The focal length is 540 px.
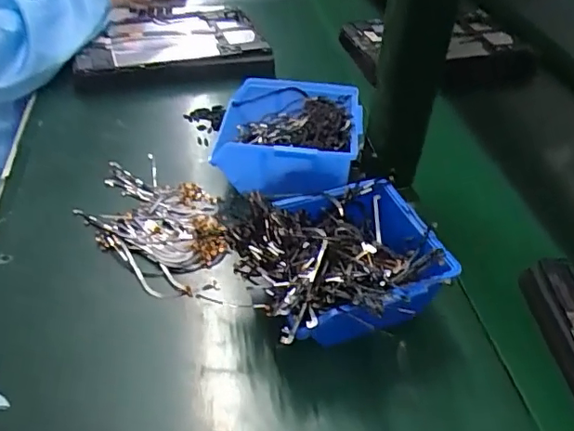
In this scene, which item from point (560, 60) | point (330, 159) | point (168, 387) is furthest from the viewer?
point (560, 60)

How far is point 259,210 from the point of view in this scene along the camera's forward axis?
1.319 feet

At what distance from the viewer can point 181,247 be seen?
1.504 feet

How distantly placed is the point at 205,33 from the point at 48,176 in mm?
334

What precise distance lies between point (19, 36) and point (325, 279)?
1.510 ft

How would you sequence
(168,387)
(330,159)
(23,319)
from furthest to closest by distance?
(330,159) → (23,319) → (168,387)

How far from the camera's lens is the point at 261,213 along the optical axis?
0.404 meters

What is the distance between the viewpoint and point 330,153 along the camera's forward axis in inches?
18.36

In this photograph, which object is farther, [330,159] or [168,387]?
[330,159]

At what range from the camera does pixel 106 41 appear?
693 millimetres

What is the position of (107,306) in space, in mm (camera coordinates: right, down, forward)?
(-140, 71, 420)

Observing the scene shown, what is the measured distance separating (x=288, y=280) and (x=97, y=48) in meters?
0.463

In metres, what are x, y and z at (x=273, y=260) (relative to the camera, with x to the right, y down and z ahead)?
(-0.010, 0.032, 0.382)

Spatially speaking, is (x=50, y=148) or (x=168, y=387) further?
(x=50, y=148)

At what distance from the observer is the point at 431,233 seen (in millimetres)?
394

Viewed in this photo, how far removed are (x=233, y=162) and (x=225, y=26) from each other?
0.376 metres

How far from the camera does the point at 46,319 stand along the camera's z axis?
411mm

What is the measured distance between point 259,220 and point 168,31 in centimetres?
46.9

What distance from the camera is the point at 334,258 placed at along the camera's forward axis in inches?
15.18

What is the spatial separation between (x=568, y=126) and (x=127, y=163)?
2.197ft

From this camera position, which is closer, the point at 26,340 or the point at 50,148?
the point at 26,340

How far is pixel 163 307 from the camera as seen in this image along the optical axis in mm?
417

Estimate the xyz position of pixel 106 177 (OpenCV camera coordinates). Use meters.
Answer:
(-0.177, -0.037, 0.528)
